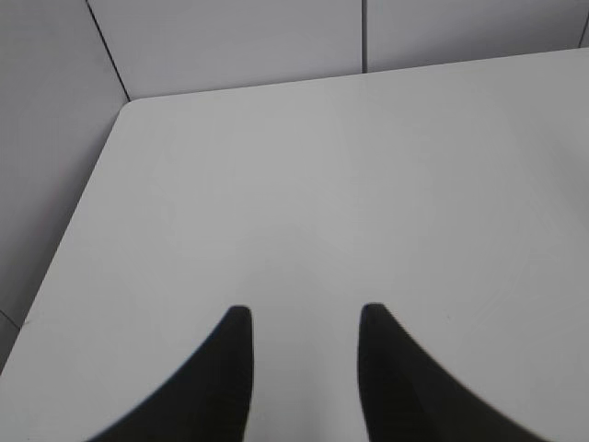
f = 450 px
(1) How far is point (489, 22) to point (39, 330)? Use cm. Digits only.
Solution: 69.0
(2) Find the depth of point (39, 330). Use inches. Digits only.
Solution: 16.9
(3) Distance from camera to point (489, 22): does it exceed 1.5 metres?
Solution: No
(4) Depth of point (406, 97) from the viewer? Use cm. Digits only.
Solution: 63.9
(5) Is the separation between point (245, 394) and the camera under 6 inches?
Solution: Yes
